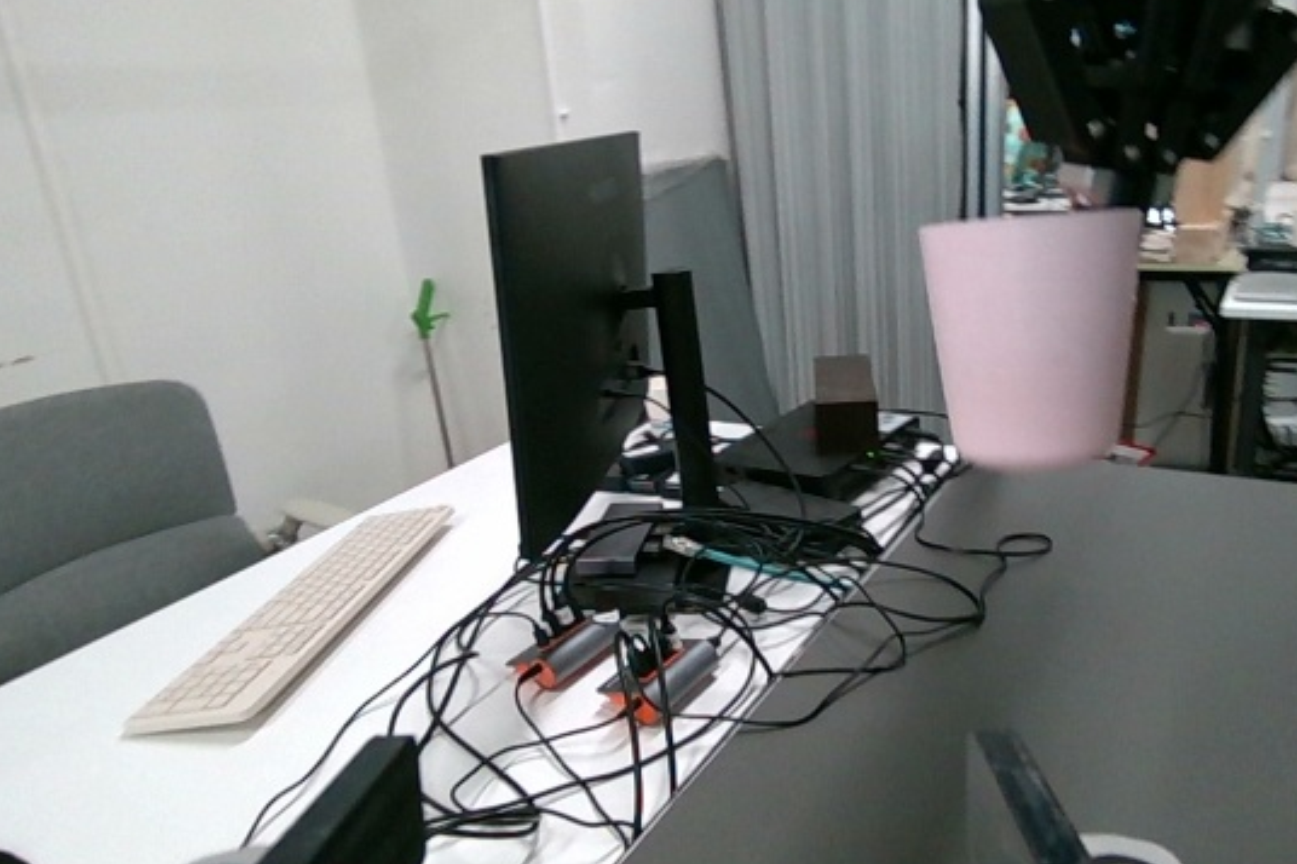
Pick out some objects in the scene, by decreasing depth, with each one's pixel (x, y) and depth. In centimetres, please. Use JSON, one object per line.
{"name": "brown box", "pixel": [1206, 243], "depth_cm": 244.4}
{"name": "brown box", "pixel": [845, 388], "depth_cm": 123.6}
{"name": "white keyboard", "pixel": [279, 642], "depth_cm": 91.9}
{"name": "black computer monitor", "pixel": [574, 289], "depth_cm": 82.9}

